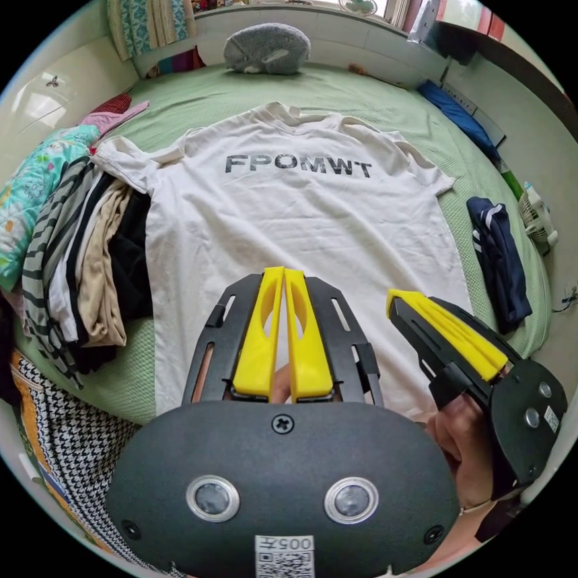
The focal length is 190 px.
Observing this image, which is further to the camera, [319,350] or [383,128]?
[383,128]

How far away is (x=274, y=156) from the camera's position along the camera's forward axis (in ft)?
0.97

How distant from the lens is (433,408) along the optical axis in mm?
212

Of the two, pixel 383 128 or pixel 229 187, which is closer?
pixel 229 187

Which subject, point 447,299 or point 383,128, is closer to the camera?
point 447,299

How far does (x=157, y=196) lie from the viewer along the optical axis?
205mm

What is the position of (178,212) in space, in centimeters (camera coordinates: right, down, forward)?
(-14.6, -9.9, 21.1)

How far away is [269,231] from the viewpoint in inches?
10.17

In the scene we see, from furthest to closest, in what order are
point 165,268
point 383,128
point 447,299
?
1. point 383,128
2. point 447,299
3. point 165,268

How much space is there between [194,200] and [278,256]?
154 mm

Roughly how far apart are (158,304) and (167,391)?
0.406 feet

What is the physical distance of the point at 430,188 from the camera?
0.952 feet

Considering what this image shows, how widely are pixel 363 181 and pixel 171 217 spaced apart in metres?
0.32

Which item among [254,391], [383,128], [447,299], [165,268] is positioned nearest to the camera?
[254,391]

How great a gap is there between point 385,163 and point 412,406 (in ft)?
1.47

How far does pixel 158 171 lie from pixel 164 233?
0.15 metres

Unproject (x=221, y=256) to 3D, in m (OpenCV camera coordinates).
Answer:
(-0.091, -0.045, 0.243)

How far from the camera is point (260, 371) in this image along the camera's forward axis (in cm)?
6.8

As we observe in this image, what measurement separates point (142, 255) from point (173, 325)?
104mm

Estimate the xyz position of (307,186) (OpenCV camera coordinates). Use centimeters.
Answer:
(3.1, -17.1, 28.4)

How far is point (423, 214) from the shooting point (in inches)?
10.90

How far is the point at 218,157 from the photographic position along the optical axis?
0.928 ft

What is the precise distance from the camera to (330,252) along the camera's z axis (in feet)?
0.85
